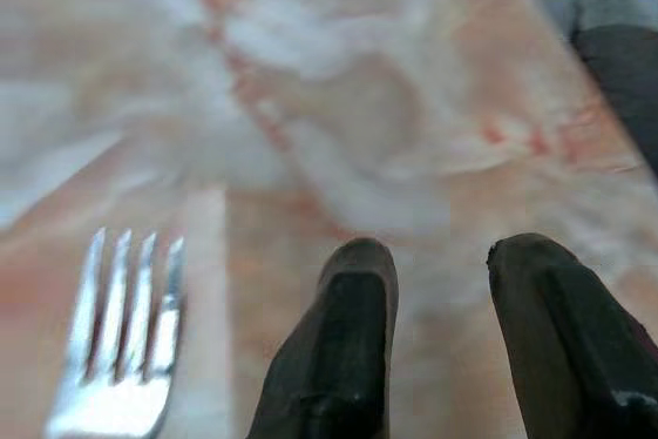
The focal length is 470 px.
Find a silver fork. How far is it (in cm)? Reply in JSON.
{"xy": [108, 411], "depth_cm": 10.9}
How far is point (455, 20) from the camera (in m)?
0.256
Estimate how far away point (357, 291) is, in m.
0.073
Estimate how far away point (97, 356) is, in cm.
11.5
